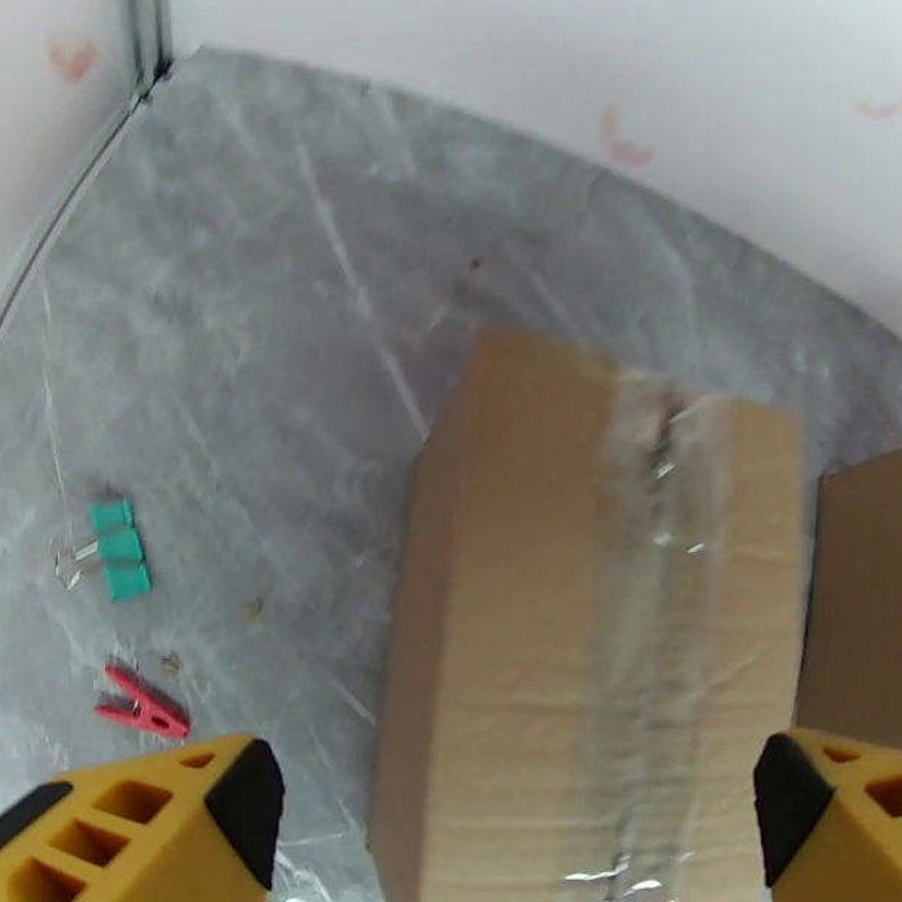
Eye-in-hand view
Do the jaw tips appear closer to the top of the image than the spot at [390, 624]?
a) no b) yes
a
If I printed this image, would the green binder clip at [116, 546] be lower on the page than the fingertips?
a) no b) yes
a
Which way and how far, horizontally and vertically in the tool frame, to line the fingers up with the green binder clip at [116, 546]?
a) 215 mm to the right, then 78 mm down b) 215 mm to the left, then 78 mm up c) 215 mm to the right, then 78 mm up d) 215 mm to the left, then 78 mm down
d
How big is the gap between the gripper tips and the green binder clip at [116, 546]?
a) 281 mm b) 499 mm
a
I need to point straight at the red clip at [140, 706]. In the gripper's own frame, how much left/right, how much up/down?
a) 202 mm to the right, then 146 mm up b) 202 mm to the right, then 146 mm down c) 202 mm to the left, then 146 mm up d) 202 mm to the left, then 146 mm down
d
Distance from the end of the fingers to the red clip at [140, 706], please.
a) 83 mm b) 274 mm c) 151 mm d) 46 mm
b
